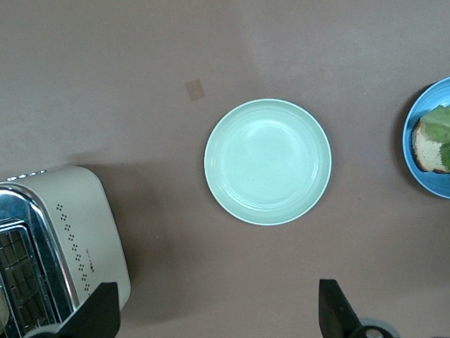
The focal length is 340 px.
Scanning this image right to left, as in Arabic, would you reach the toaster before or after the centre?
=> after
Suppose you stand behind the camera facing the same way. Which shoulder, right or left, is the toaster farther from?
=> right
